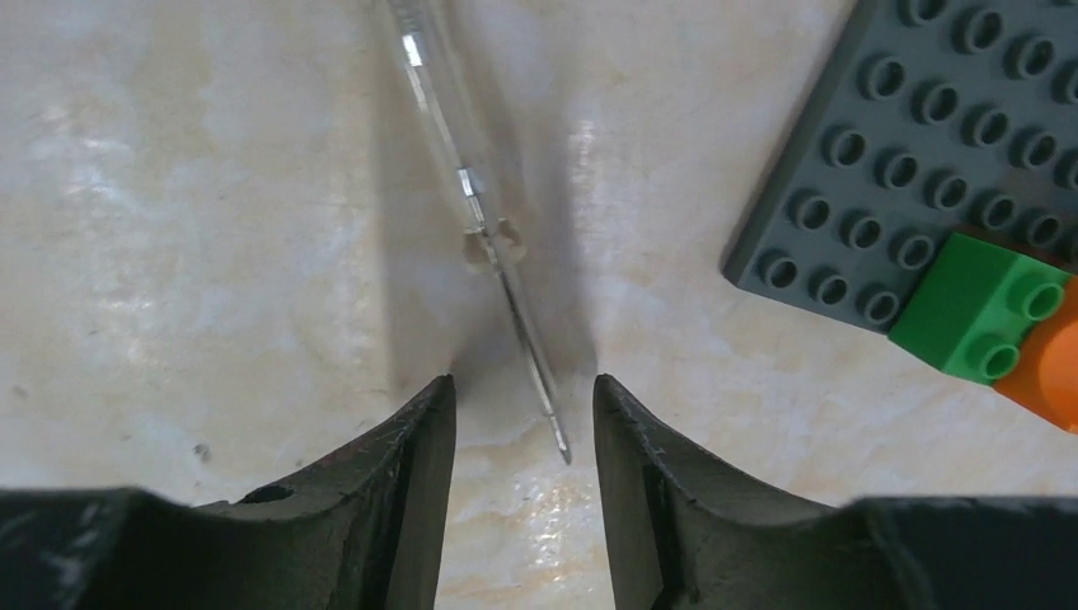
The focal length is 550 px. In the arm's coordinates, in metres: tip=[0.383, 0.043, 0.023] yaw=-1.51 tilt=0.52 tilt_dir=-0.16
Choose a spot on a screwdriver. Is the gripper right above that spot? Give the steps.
Screwdriver: at (429, 60)
Where the gripper would land: (522, 374)
Offset right in the picture ≈ -0.021 m
Offset up in the picture ≈ 0.079 m
Picture right, in the arm's axes = (cos(yaw), sin(yaw)) = (cos(-1.51), sin(-1.51)) = (0.061, -0.998)
Picture up, in the arm's axes = (-sin(yaw), cos(yaw)) = (0.998, 0.061)
Move = offset right · picture right + offset up · picture up = -0.021 · (0.061, -0.998) + 0.079 · (0.998, 0.061) = (0.078, 0.026) m
New position = tip + move = (0.383, 0.043) + (0.078, 0.026) = (0.461, 0.069) m
Distance to move = √(0.078² + 0.026²) = 0.082 m
Lined up (within 0.02 m)? 0.082 ≥ 0.02, so no
